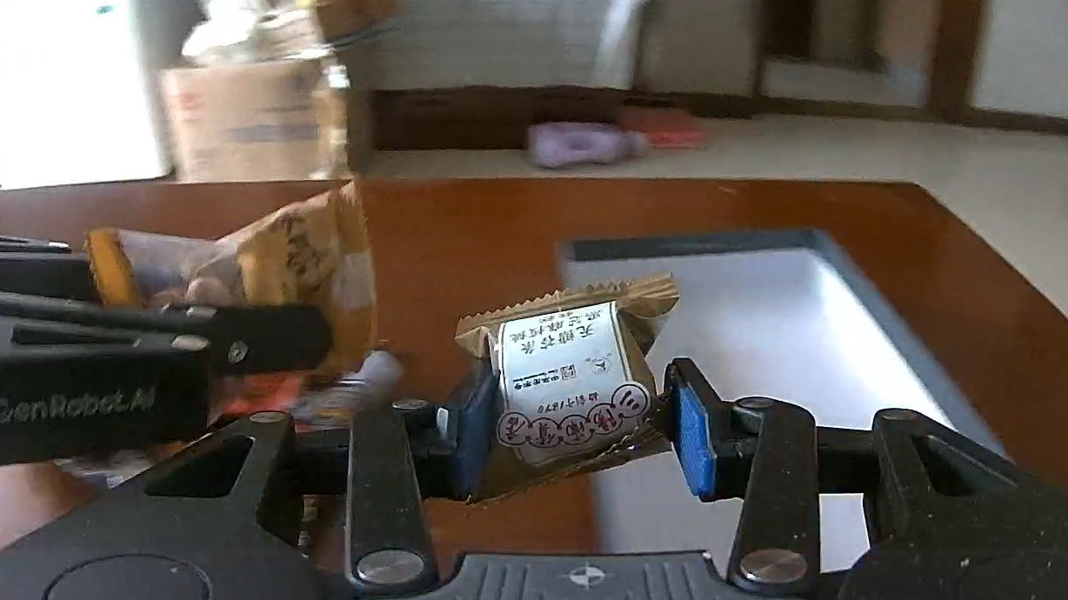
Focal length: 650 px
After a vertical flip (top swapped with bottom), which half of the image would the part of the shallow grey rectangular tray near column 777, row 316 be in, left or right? right
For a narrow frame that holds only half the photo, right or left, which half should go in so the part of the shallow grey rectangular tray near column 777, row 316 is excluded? left
